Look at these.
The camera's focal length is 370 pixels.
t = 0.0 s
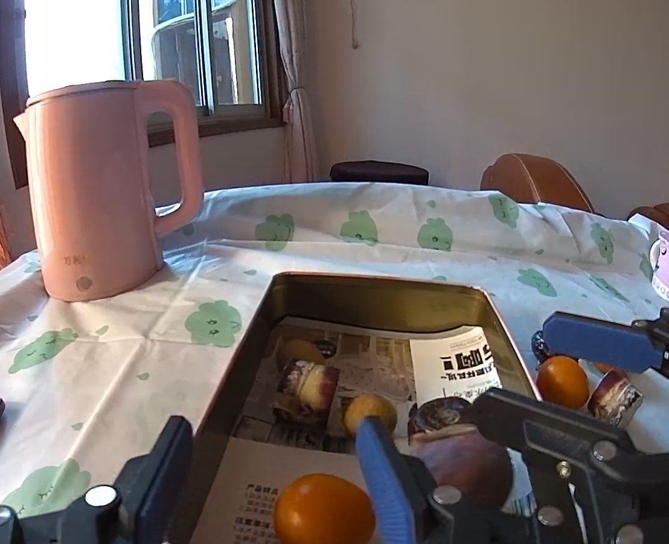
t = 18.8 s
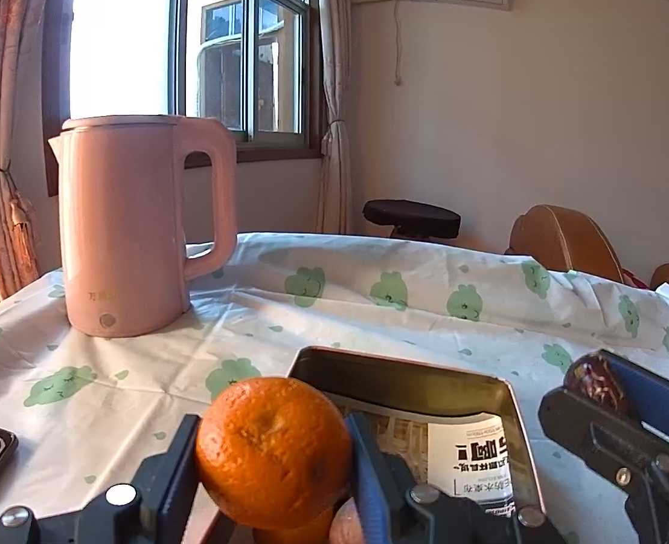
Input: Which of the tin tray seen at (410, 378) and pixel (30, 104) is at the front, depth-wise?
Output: The tin tray seen at (410, 378).
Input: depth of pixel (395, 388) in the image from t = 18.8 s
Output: About 24.8 cm.
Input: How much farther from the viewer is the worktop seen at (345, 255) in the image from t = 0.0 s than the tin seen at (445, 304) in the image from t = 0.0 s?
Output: About 13.7 cm.
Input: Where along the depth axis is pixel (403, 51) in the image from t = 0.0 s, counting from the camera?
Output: About 218.3 cm.
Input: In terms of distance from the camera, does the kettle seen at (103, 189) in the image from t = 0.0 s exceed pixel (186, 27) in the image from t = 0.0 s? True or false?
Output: False.
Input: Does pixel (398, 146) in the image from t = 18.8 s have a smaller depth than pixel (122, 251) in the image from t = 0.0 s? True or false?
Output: False.
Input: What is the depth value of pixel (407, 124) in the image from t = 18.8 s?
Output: About 240.7 cm.
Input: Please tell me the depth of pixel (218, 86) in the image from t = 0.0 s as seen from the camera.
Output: About 176.7 cm.
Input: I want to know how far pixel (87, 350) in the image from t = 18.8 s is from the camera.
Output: About 28.0 cm.
